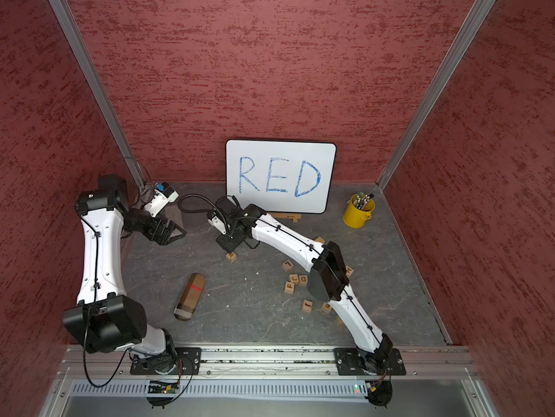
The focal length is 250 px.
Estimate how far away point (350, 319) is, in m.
0.620
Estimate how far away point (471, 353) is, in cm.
77.0
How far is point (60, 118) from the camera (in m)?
0.740
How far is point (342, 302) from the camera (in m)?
0.601
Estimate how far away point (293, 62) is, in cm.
83.4
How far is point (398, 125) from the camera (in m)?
1.028
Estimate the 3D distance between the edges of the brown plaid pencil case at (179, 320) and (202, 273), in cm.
16.5
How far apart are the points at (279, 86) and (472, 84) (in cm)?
59.0
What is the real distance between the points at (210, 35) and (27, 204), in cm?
69.2
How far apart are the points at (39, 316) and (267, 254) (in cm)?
71.5
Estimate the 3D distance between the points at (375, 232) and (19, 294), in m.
1.181
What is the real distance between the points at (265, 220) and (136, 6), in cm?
71.6
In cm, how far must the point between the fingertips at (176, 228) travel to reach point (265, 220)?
27.6
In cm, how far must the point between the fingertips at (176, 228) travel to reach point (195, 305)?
28.7
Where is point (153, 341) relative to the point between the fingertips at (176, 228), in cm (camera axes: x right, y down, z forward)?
-1.4, 25.7, -14.5
